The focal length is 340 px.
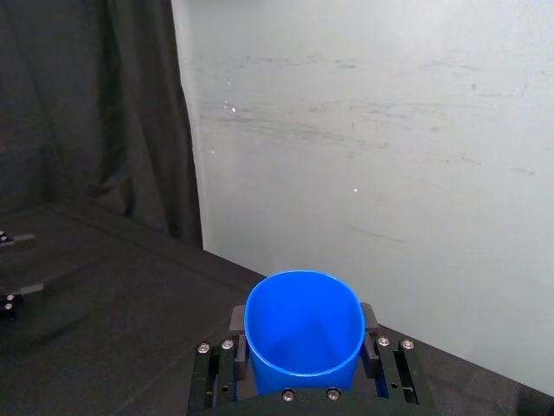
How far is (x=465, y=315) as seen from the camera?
64.1cm

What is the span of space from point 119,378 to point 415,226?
1.738 feet

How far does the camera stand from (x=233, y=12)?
2.314ft

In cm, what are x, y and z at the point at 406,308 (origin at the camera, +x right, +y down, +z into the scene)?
(26.4, 19.8, 71.1)

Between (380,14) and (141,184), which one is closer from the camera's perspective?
(380,14)

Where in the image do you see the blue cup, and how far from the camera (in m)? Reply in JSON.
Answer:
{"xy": [303, 333], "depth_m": 0.190}

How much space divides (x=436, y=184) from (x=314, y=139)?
0.821 feet

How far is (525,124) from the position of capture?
491mm

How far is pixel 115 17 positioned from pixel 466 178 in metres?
0.773

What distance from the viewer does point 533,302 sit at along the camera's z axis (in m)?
0.563

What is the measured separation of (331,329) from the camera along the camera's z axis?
18.3cm

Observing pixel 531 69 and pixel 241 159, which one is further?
pixel 241 159

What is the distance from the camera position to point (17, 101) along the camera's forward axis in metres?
0.667

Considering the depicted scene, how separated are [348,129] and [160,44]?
1.576ft

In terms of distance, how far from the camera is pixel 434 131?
1.846 feet

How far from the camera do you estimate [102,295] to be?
1.511 feet

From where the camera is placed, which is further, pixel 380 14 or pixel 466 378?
pixel 380 14

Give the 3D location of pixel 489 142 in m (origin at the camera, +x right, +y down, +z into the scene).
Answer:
(0.324, -0.110, 0.523)
